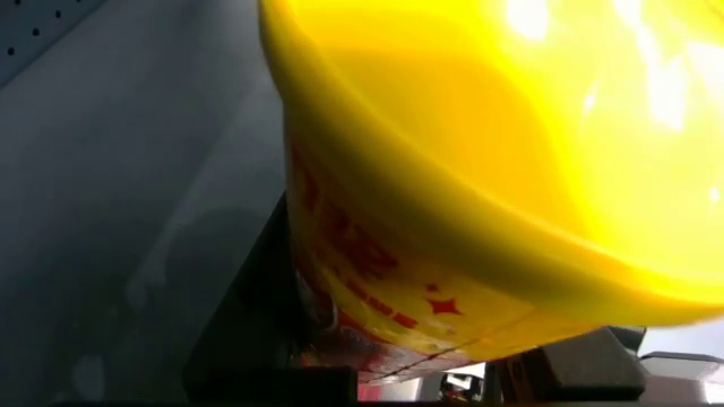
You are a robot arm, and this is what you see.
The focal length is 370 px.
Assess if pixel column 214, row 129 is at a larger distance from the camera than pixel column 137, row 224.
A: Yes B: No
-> A
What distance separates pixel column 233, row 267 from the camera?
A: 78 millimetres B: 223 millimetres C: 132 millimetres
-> B
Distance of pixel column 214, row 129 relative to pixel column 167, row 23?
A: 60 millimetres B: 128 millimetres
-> B
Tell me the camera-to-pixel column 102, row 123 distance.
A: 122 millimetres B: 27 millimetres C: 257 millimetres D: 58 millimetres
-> C
